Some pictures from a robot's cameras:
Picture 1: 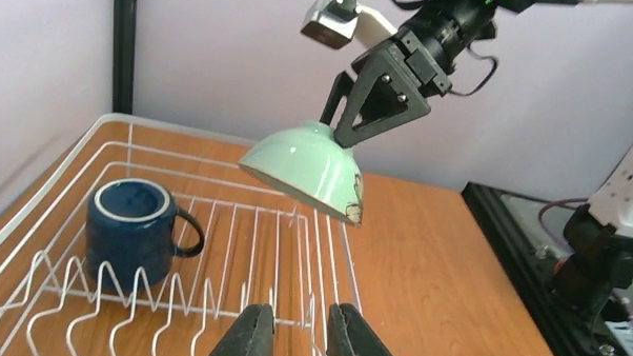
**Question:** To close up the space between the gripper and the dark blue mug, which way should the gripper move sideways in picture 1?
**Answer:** left

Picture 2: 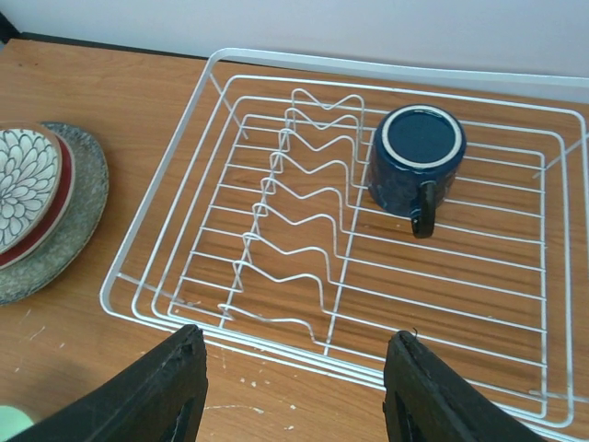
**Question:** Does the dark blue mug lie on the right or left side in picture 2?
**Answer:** right

